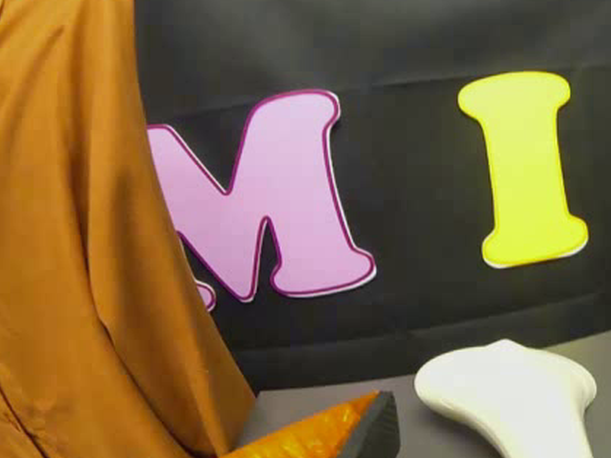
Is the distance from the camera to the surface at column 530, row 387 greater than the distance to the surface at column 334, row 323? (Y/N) N
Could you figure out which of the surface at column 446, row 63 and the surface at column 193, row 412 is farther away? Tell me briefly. The surface at column 446, row 63, it's more distant.
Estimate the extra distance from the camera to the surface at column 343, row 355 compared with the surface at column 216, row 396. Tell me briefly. Something like 41.3 cm.
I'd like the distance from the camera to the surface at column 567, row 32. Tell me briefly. The depth is 59.5 cm.
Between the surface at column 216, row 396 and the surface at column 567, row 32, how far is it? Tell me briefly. Around 71.9 cm, point to point.
